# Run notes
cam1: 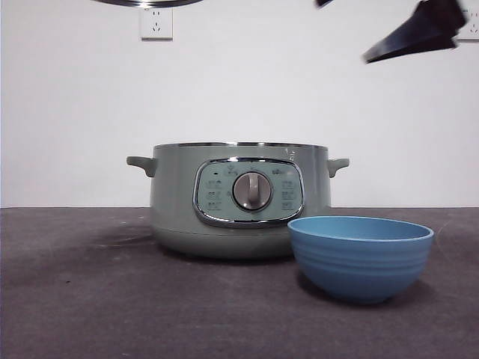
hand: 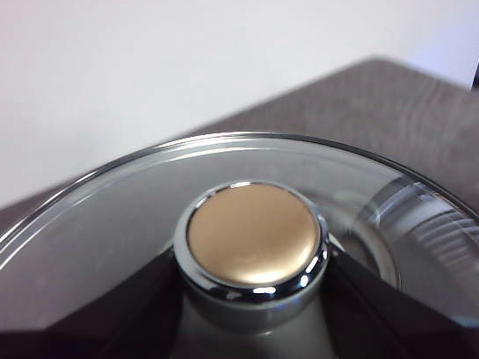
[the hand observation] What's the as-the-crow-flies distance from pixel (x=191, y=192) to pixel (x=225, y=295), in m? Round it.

0.12 meters.

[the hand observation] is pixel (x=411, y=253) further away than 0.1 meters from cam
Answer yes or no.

Yes.

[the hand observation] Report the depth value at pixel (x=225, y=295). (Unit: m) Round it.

0.09 meters.

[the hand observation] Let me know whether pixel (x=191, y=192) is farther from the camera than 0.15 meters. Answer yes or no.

Yes.

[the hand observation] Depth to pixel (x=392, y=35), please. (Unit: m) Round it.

1.08 meters.

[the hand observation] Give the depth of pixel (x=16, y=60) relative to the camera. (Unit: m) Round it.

0.60 meters.

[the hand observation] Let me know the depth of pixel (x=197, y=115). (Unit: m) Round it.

0.85 meters.

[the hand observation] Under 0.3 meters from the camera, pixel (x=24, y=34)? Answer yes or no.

No.

